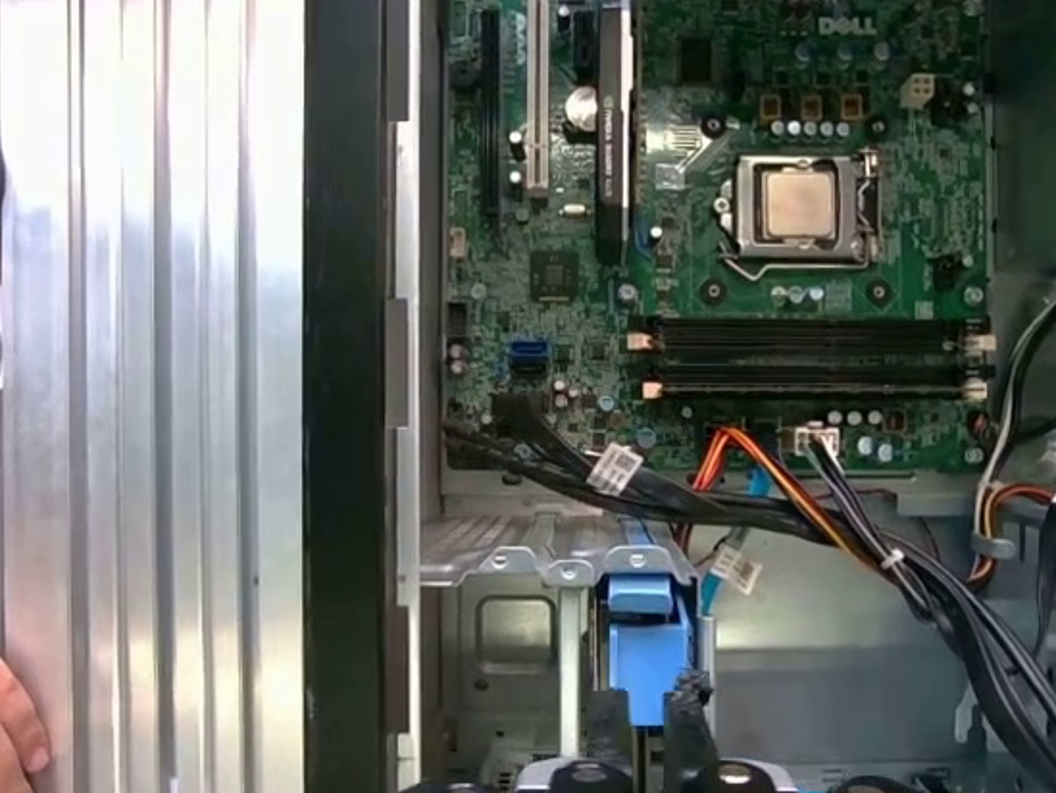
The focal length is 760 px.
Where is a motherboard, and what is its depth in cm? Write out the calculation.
Position in the image: (720, 168)
Edge pixels: (449, 212), (985, 212)
Size in pixels = 985 - 449 = 536 px
Real size ≈ 24.3 cm
Distance = focal length * real size / size in pixels = 760 * 24.3 / 536 = 34.5 cm
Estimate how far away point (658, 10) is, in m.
0.342
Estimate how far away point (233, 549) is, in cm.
35.4
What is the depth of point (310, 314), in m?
0.181
